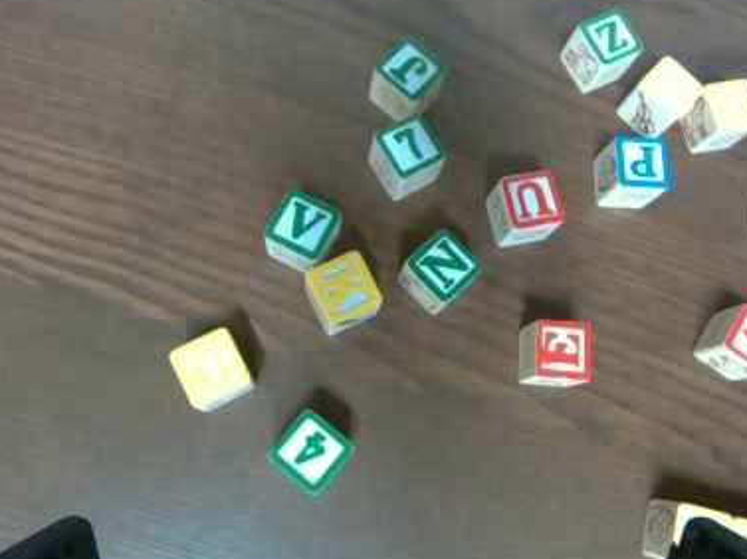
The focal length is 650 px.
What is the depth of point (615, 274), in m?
0.373
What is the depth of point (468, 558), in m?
0.333
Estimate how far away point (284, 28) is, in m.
0.380
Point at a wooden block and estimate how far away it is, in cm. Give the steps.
Pixel: (409, 76)
Edge pixels: (384, 109), (429, 53)
Span in the image = √((429 - 384)² + (109 - 53)²) = 72 px
Actual span ≈ 3.8 cm
Depth = focal length × actual span / span in the image = 650 × 3.8 / 72 = 34.3 cm
